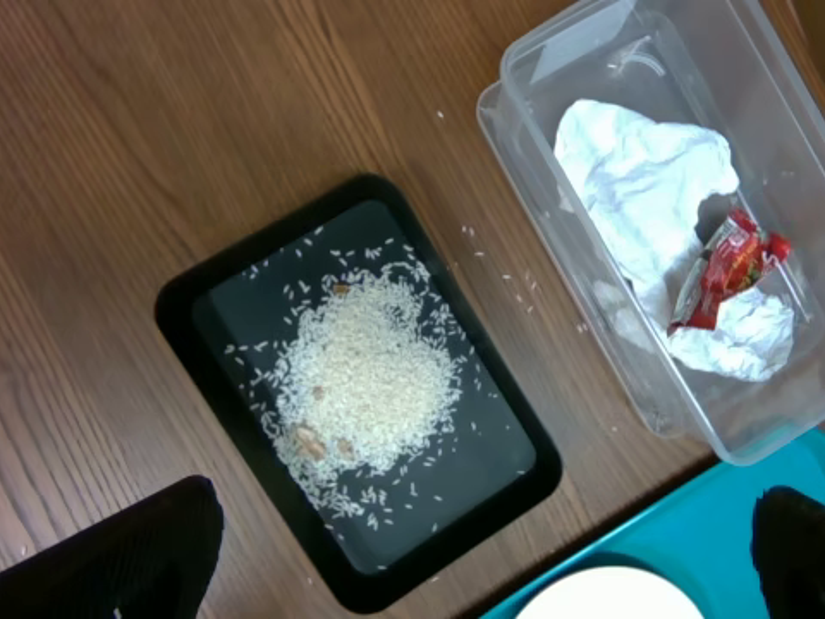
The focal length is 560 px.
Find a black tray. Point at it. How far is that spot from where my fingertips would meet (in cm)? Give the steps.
Where the fingertips would meet: at (486, 510), depth ≈ 9.5 cm
Black tray: at (222, 306), depth ≈ 40.8 cm
Ahead = object depth − fingertip depth = 40.8 − 9.5 = 31.3 cm
Right of the fingertips ≈ -19.7 cm
Down from the fingertips ≈ -3.8 cm
Total distance = √(ahead² + right² + down²) = √(31.3² + (-19.7)² + (-3.8)²) = 37.2 cm
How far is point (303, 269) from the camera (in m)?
0.418
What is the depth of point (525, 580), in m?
0.444
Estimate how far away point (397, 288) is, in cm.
42.9
